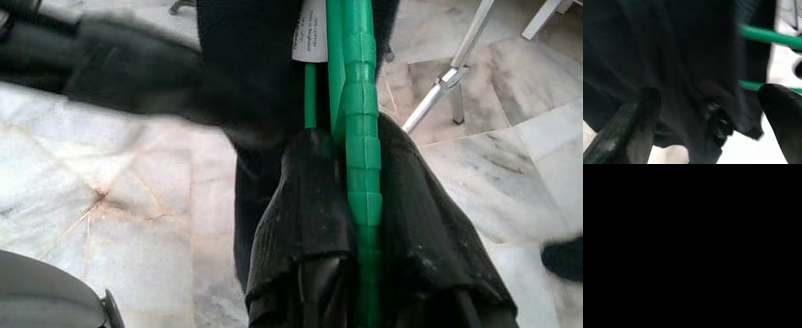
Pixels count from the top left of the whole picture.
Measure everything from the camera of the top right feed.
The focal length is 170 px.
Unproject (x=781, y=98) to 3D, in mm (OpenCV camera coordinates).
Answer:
(43, 8, 76)

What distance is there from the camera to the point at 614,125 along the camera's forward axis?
2.40 inches

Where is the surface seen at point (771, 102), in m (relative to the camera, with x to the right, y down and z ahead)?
(0.042, 0.011, 0.084)

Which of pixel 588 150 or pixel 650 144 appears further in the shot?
pixel 650 144

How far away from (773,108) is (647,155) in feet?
0.22

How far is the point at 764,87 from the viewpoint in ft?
0.31

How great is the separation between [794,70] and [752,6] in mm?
59

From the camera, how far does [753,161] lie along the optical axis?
2.296 ft

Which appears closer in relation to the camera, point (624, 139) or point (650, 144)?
point (624, 139)

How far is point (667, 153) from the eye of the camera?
75.0 centimetres

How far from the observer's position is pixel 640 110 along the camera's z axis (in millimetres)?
69

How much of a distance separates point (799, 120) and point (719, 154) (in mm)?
264

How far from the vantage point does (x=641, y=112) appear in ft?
0.23

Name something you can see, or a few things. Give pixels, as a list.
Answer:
- hanging black cloth (672, 63)

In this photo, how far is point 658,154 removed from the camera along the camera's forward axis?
0.75m

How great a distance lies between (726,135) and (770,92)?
13.3 centimetres

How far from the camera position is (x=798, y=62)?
0.11 metres
